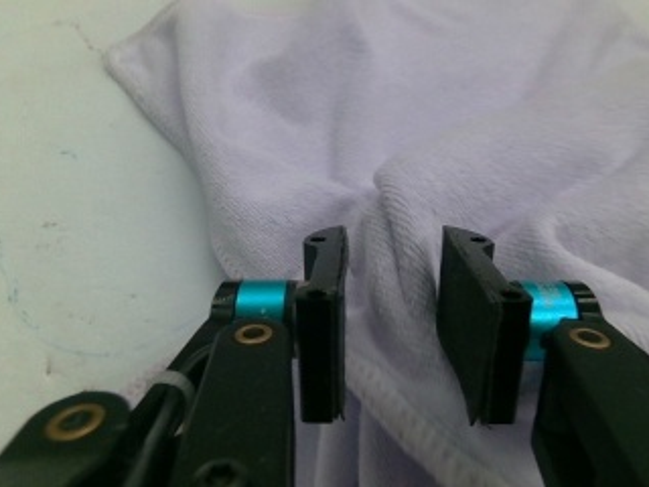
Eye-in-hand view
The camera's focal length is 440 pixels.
further back: pixel [116, 39] or pixel [13, 120] ... pixel [116, 39]
further back: pixel [74, 47] or pixel [408, 262] ... pixel [74, 47]
further back: pixel [457, 327] or pixel [548, 205] ... pixel [548, 205]
depth at pixel [17, 203] ... 171 mm
